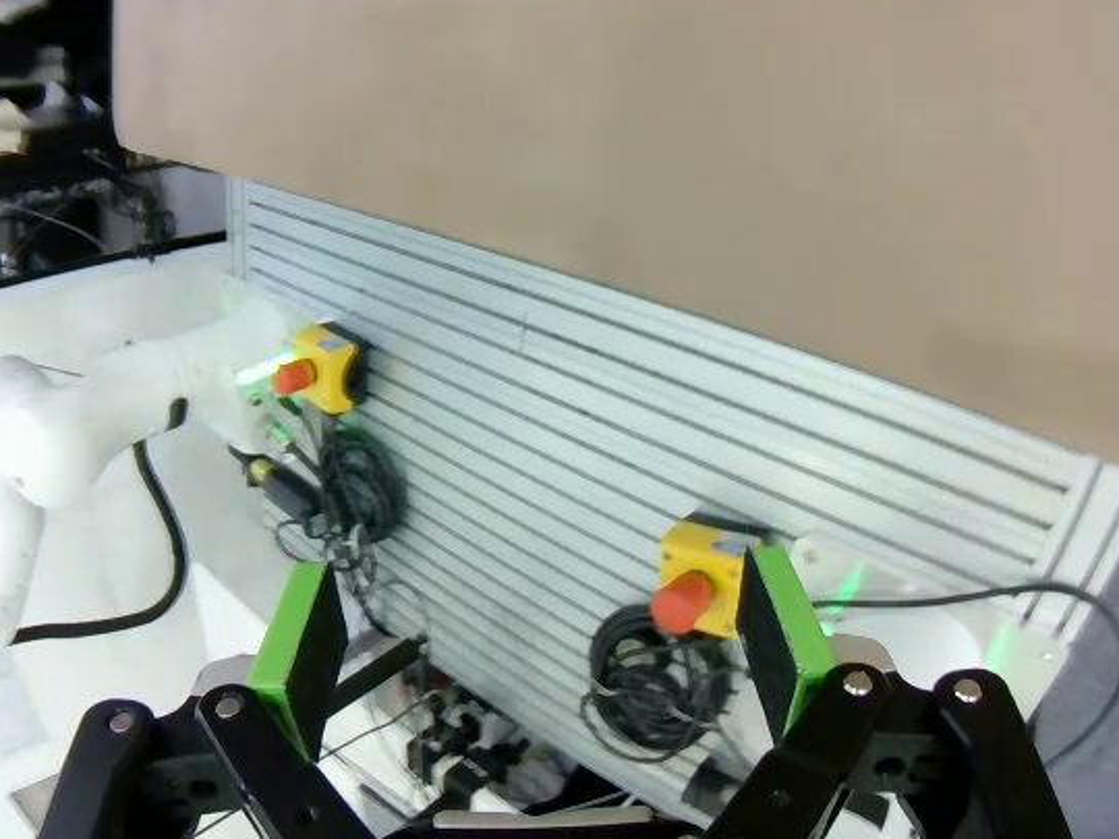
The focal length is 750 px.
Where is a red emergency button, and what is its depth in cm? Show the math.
Location: (678, 605)
Opposite edges: (659, 626), (707, 577)
Apparent size = √((707 − 659)² + (626 − 577)²) = 69 px
True size ≈ 5.2 cm
Distance from the camera = focal length × true size / apparent size = 750 × 5.2 / 69 = 56.5 cm
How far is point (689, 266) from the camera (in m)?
0.412
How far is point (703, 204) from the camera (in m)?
0.395
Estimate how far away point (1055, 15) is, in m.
0.251
